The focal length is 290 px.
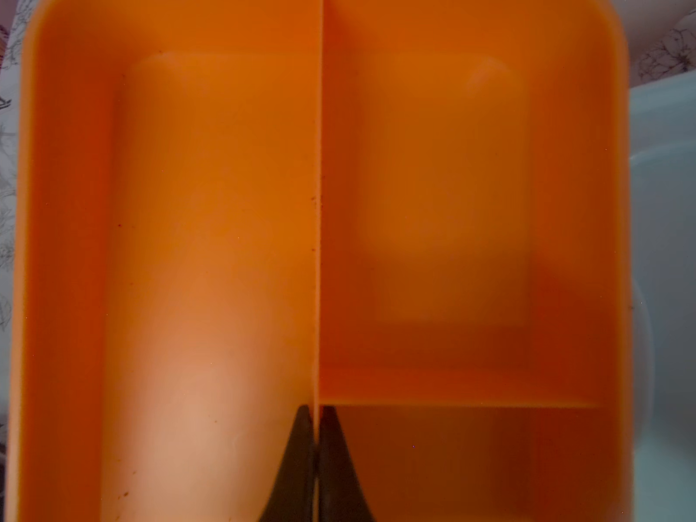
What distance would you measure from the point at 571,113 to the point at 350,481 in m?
0.113

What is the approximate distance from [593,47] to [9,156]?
619 mm

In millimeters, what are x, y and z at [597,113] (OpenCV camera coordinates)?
(69, -38, 90)

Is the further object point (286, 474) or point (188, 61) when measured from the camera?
point (188, 61)

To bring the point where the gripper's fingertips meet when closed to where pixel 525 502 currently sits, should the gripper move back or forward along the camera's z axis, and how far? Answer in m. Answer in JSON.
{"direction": "forward", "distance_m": 0.018}

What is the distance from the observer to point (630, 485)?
87 mm

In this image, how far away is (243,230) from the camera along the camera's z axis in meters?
0.098

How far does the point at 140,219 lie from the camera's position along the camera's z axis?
0.298 ft

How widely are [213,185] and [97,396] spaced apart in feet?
0.247

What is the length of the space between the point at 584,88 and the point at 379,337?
0.301 feet

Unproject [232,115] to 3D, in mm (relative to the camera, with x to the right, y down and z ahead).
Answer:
(-40, -47, 96)

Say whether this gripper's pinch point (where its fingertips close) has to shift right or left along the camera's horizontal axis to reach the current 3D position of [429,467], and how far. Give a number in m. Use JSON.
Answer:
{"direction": "right", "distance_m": 0.039}

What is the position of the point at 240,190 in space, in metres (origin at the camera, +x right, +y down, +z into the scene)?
(-0.038, -0.023, 0.097)

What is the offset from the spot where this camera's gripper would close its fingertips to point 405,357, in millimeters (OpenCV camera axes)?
(30, -18, 9)

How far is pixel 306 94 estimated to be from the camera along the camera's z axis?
100mm

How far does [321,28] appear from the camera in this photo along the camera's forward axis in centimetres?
8.7

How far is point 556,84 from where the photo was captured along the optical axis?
9.9 centimetres

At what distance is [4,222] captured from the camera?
350mm

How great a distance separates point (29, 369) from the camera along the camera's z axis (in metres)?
0.068

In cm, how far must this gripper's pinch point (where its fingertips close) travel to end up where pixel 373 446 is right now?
2.3

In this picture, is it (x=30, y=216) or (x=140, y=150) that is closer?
(x=30, y=216)

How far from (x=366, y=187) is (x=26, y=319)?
10.3 cm

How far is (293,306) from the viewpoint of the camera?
102 mm

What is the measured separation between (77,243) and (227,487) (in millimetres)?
90
